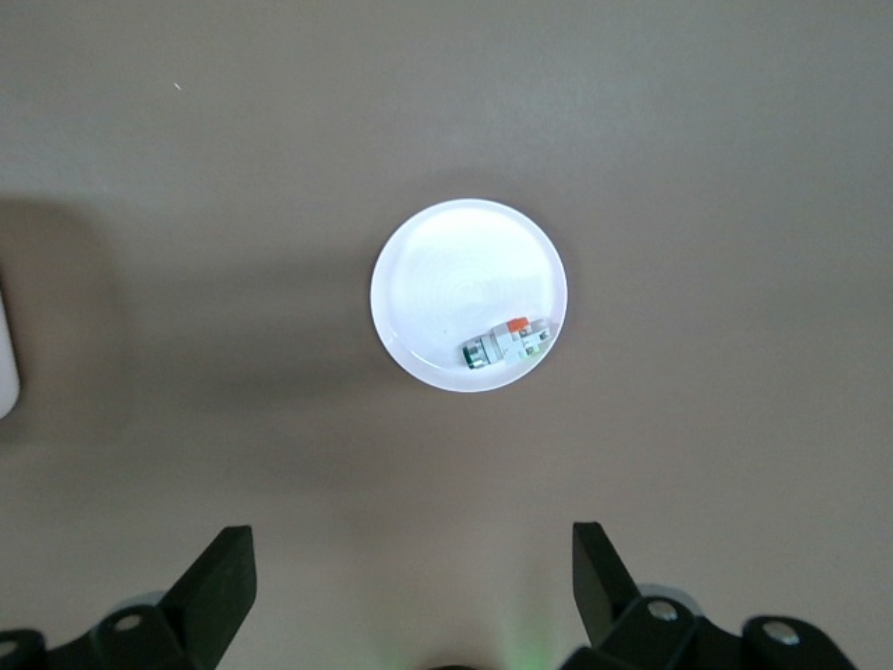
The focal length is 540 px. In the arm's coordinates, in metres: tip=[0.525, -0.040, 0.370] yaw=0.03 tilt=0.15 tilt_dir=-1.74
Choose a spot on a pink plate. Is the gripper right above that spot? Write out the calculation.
Pink plate: pixel (433, 293)
Spot straight below the gripper: (446, 297)
Gap right in the image ≈ -0.012 m
Gap up in the image ≈ 0.004 m
Image right, in the arm's axes = (cos(yaw), sin(yaw)) = (cos(0.03), sin(0.03)) = (1.000, 0.030)
Image up, in the arm's axes = (-sin(yaw), cos(yaw)) = (-0.030, 1.000)
Move = gap right · image right + gap up · image up = -0.012 · (1.000, 0.030) + 0.004 · (-0.030, 1.000) = (-0.012, 0.004) m
Goal = tip + move = (0.525, -0.040) + (-0.012, 0.004) = (0.513, -0.036) m
Length of the move = √((-0.012)² + 0.004²) = 0.013 m
Lined up (within 0.02 m)? 0.013 < 0.02, so yes
